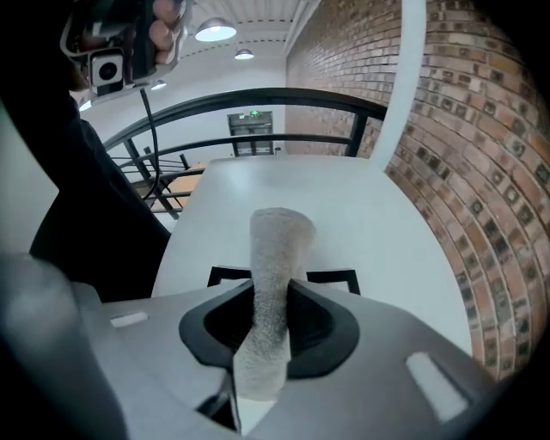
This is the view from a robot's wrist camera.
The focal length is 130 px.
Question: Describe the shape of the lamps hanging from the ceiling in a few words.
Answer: Round and dome-like

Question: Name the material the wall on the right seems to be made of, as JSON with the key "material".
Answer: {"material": "brick"}

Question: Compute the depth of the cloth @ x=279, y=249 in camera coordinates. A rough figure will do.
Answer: It's roughly 4 inches from the lens.

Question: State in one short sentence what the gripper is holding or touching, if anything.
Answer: The gripper is holding a rolled-up, light grey piece of fabric.

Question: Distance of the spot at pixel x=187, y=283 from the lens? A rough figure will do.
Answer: It's roughly 6 inches from the lens.

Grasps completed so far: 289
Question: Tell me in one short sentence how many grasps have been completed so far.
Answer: So far, 289 grasps have been completed.

